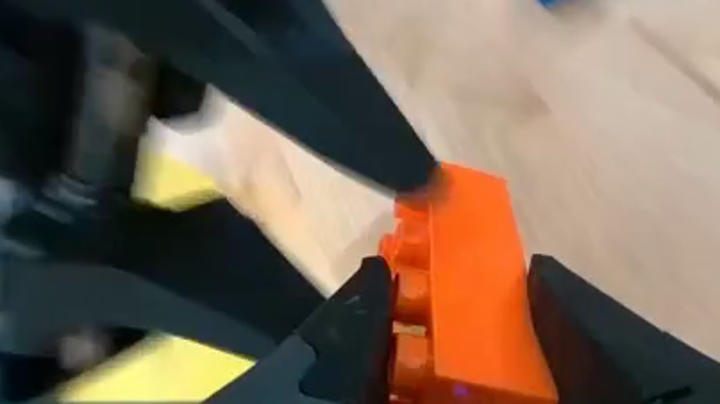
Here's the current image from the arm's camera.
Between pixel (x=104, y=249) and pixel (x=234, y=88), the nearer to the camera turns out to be pixel (x=234, y=88).
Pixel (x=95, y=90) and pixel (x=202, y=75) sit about 1.6 in from each other.
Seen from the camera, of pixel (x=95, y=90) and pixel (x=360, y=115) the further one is pixel (x=95, y=90).
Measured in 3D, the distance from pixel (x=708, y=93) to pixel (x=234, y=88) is 7.2 in.
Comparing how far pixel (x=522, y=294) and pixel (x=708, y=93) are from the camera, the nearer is pixel (x=522, y=294).
